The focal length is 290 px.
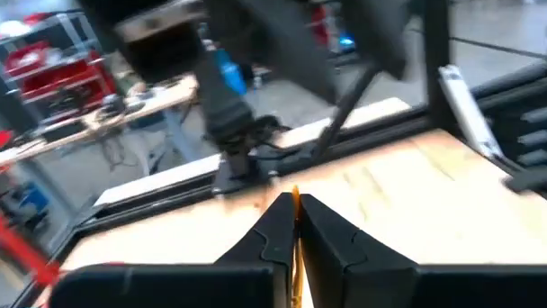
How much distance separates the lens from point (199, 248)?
0.44 m

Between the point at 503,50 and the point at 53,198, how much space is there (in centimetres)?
419.7

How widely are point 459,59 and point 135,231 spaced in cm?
337.1

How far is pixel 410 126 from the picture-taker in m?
0.52

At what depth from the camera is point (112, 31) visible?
134 mm

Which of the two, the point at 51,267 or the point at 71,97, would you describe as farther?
the point at 71,97

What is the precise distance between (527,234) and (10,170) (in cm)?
362.0

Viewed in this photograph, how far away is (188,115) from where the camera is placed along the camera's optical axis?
3803 millimetres

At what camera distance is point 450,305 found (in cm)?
3.6

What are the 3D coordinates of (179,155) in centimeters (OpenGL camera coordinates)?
(-95.5, -1.4, -294.4)

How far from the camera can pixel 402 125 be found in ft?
1.76

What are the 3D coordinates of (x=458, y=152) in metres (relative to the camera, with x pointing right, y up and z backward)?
(0.283, 0.002, -0.446)

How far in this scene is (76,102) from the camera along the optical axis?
2.28m

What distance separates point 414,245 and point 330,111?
8.453 ft

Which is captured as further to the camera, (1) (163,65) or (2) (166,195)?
(2) (166,195)

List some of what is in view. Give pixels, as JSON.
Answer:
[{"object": "brush", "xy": [298, 253]}]

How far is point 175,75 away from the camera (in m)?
0.16

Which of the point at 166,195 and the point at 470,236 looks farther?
the point at 166,195
